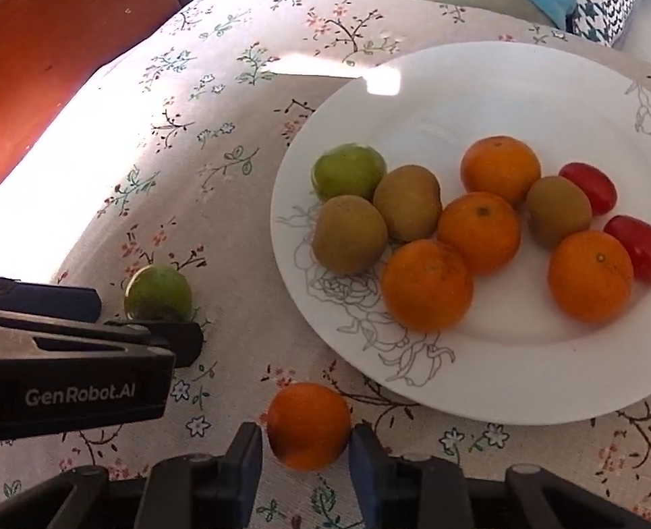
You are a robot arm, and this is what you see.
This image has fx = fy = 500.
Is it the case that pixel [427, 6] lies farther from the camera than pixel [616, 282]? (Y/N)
Y
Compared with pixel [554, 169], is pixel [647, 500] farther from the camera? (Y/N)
N
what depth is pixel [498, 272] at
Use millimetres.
186 millimeters
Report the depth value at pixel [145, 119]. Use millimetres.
309 millimeters
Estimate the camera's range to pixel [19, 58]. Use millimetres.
305 millimeters
